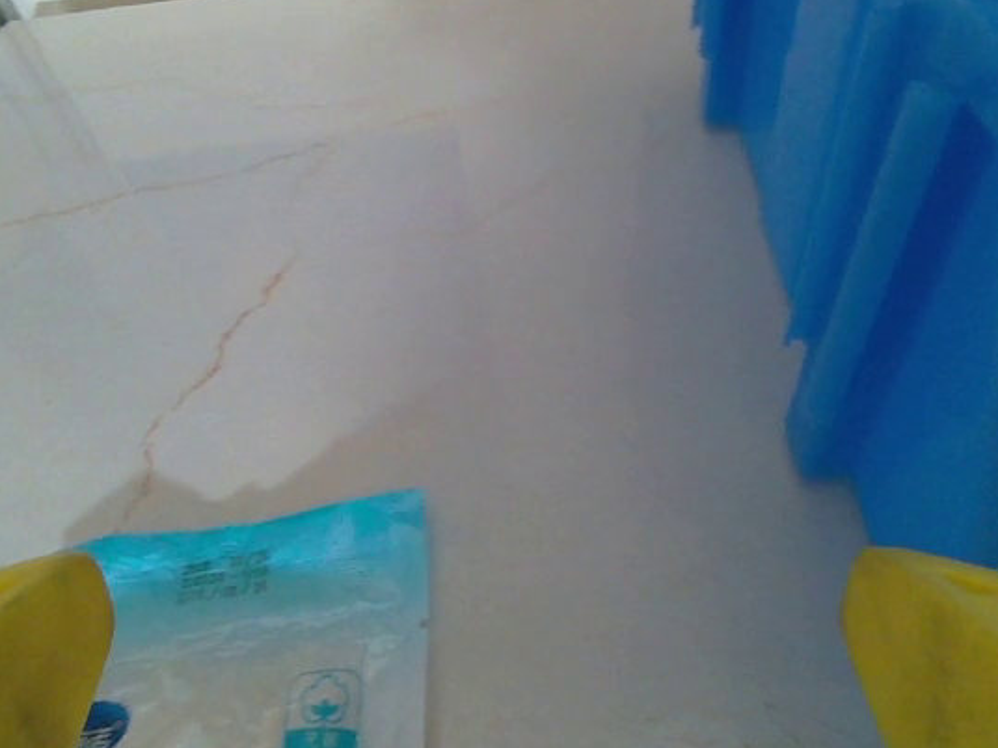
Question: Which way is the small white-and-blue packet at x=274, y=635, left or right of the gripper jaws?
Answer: left

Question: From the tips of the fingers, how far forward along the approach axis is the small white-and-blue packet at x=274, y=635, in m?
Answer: 0.04

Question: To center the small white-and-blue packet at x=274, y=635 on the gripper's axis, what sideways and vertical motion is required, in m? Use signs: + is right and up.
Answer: (-0.04, -0.06)

